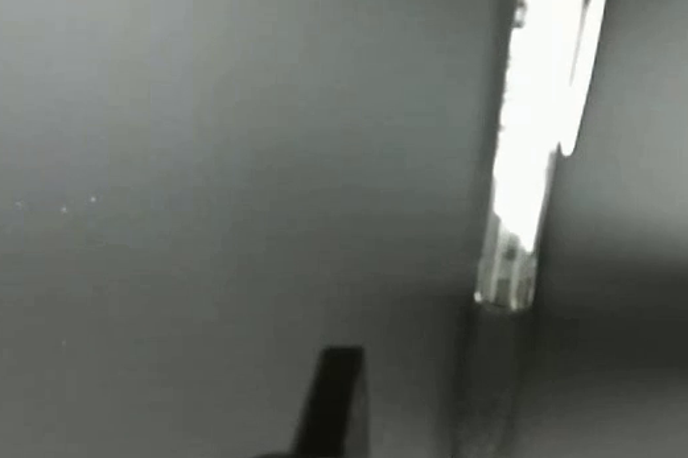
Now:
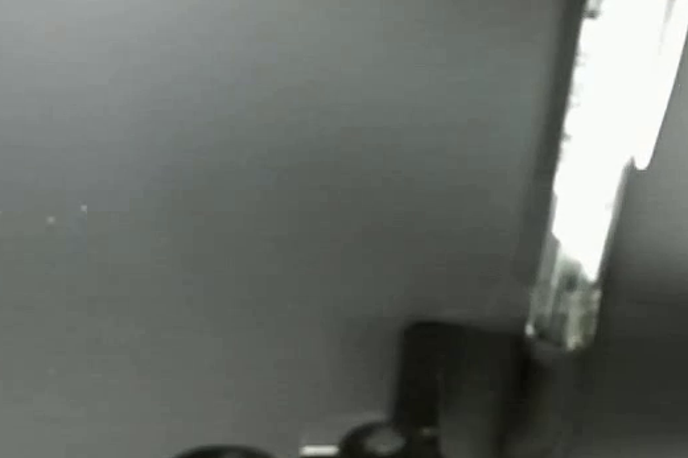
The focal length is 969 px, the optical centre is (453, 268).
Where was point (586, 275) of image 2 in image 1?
[524, 246]
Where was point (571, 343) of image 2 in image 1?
[513, 305]
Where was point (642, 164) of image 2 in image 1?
[567, 150]
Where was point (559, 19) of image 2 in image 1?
[494, 26]
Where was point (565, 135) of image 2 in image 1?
[501, 126]
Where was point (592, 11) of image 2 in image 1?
[518, 22]
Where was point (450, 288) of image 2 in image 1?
[409, 260]
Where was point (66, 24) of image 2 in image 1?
[78, 38]
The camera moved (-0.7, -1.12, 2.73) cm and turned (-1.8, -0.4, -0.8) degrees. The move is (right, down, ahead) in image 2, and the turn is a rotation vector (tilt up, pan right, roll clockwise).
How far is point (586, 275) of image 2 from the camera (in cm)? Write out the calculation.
Match in image 1: (524, 246)
Lens distortion: small
Without the rotation = (524, 246) rotated by (1.8, 0.4, 0.8) degrees = (531, 217)
Shift in y = 217 - 275 = -58 px
Pixels from centre = 217 - 268 = -51 px
Depth = (focal length * move down - pixels from centre * move ahead) / shift = (969 * (-1.12) - (-51) * 2.73) / (-58) = (-1085.28 - (-139.23)) / (-58) = -946.05 / (-58) = 16.3 cm
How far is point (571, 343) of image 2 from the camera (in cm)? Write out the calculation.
Match in image 1: (513, 305)
Lens distortion: small
Without the rotation = (513, 305) rotated by (1.8, 0.4, 0.8) degrees = (519, 275)
Shift in y = 275 - 343 = -68 px
Pixels from centre = 275 - 268 = 7 px
Depth = (focal length * move down - pixels from centre * move ahead) / shift = (969 * (-1.12) - 7 * 2.73) / (-68) = (-1085.28 - 19.11) / (-68) = -1104.39 / (-68) = 16.2 cm
